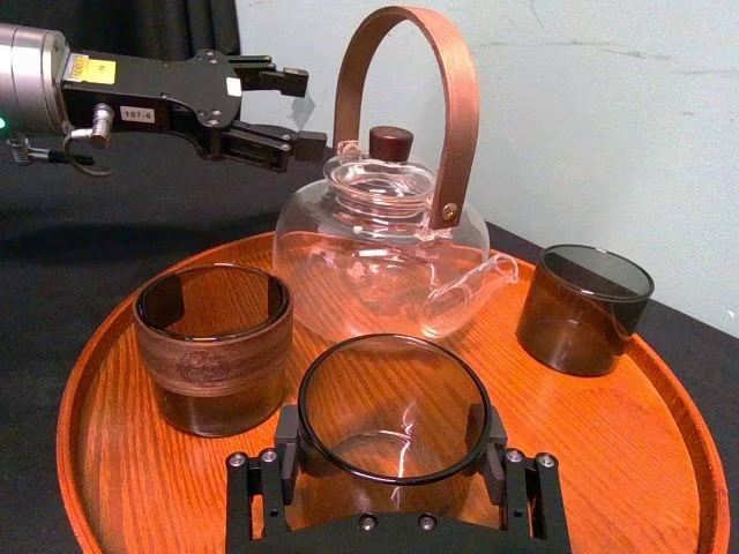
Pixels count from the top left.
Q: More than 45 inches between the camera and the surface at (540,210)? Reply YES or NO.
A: NO
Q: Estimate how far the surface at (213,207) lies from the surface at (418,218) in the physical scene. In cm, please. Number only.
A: 29.4
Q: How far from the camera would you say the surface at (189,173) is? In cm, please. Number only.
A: 56.3
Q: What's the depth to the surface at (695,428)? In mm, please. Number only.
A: 233
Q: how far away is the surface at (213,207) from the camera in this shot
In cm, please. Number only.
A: 47.7
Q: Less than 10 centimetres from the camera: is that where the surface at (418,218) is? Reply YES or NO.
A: NO
